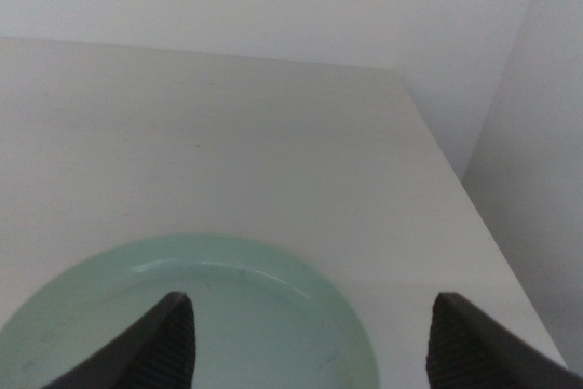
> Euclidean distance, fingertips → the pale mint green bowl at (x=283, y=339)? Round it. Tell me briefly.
15 centimetres from the fingertips.
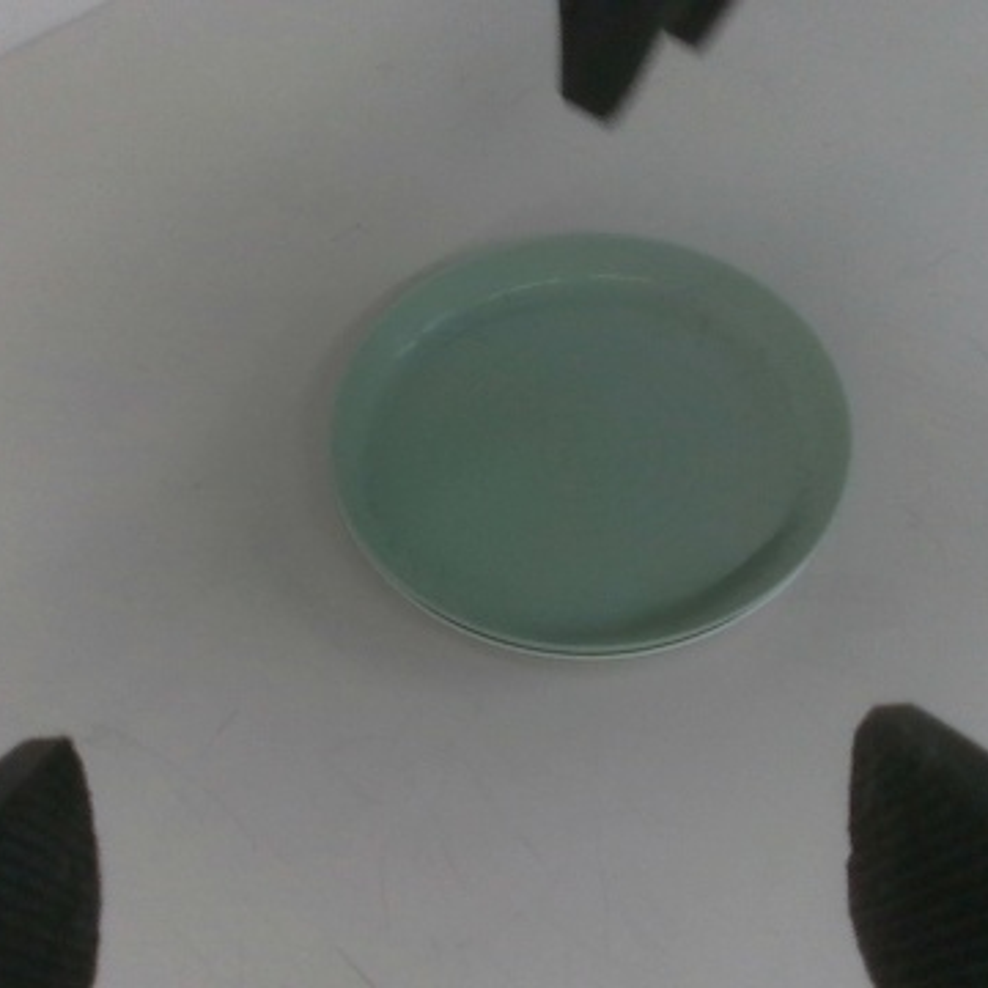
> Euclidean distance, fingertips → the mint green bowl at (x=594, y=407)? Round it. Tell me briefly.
37 centimetres from the fingertips.
